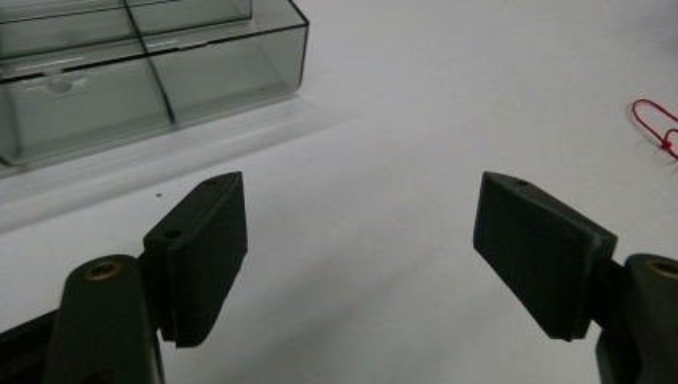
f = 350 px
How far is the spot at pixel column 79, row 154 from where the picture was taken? That's 14.5 cm.
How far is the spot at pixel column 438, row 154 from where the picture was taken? That's 17.8 cm.
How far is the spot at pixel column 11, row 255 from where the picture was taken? That's 12.1 cm.
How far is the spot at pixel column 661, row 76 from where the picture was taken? That's 25.0 cm.
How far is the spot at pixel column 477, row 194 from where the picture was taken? That's 16.9 cm.
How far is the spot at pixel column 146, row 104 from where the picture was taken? That's 16.4 cm.
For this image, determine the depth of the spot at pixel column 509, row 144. Depth: 19.0 cm.
